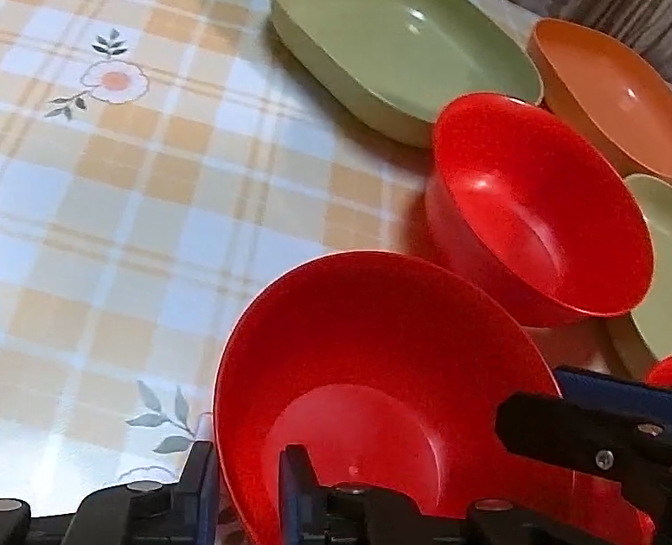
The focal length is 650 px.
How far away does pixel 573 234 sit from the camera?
303 millimetres

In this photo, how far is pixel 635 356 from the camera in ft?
0.895

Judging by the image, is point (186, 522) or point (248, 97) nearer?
point (186, 522)

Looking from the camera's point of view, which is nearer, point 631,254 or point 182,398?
point 182,398

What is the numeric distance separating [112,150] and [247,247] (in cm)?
7.0

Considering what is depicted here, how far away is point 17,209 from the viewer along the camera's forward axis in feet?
0.731

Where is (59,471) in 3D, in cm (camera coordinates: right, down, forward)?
(-8.4, 6.1, 18.0)

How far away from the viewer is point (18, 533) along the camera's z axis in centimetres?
8.0

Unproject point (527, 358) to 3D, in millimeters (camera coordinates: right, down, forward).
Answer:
(63, 27, 203)

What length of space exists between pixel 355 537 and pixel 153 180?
0.619 ft

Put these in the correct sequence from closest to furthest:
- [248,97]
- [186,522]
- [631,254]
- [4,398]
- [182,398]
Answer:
[186,522] → [4,398] → [182,398] → [631,254] → [248,97]

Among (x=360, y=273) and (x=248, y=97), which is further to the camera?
(x=248, y=97)

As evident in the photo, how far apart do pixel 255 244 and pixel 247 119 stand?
0.071 m

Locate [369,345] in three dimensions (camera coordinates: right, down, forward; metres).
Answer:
(0.011, 0.024, 0.215)

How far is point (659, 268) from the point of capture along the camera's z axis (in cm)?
34.3

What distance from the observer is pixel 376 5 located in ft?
1.231

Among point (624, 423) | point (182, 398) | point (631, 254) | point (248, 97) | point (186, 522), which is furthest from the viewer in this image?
point (248, 97)

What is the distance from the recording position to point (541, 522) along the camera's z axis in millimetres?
91

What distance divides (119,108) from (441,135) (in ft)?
0.454

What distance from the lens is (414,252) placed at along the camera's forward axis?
282mm

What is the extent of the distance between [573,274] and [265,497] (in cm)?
18.5

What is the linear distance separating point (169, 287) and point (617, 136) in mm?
331

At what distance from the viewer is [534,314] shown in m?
0.240
